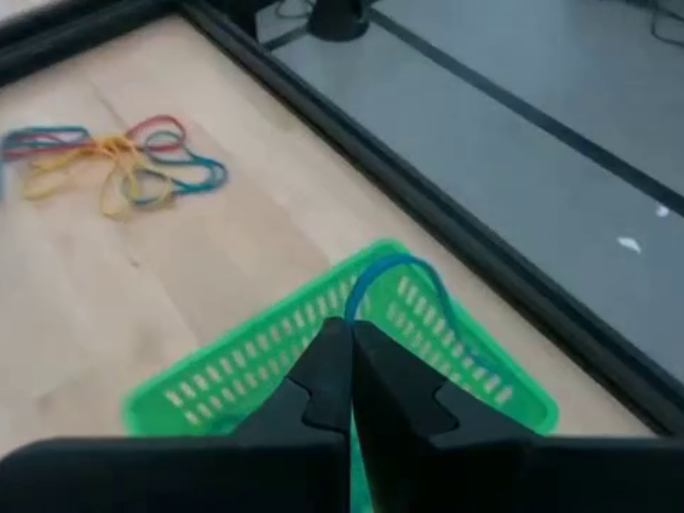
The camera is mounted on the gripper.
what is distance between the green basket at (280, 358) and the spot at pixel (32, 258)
About 19.6cm.
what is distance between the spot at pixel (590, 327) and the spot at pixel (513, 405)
About 8.2cm.
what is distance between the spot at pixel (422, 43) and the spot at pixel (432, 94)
About 33.2cm.
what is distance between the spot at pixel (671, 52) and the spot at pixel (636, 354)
About 209.4cm.
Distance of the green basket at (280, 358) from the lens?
About 24.4cm.
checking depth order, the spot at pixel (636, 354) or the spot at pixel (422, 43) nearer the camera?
The spot at pixel (636, 354) is closer to the camera.
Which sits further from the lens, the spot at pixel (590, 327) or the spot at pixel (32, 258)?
I'd go with the spot at pixel (32, 258).
